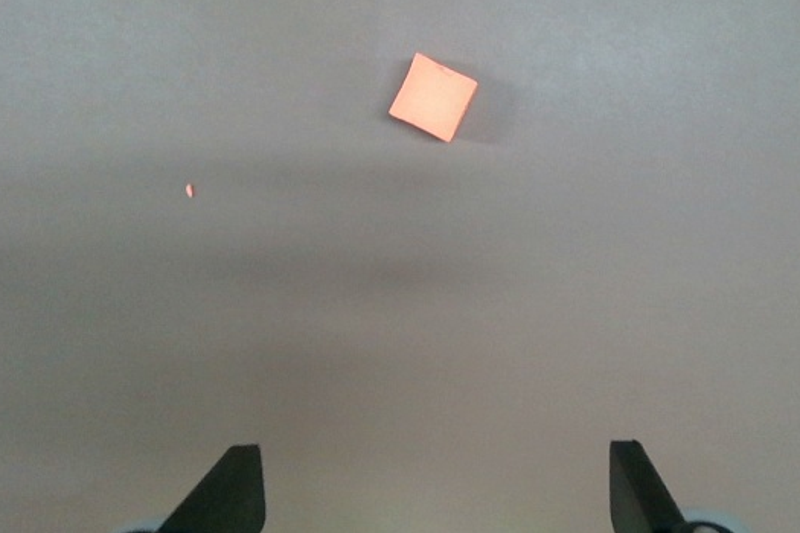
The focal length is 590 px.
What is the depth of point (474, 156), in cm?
60.1
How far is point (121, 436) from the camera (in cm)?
69.1
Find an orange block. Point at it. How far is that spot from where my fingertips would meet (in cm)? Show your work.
Where the fingertips would meet: at (437, 451), depth ≈ 16.4 cm
Orange block: at (433, 98), depth ≈ 54.0 cm
Forward = object depth − fingertip depth = 54.0 − 16.4 = 37.6 cm
Right of the fingertips ≈ -2.8 cm
Down from the fingertips ≈ -18.7 cm
Total distance = √(forward² + right² + down²) = √(37.6² + (-2.8)² + (-18.7)²) = 42.1 cm
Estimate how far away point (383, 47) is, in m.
0.579
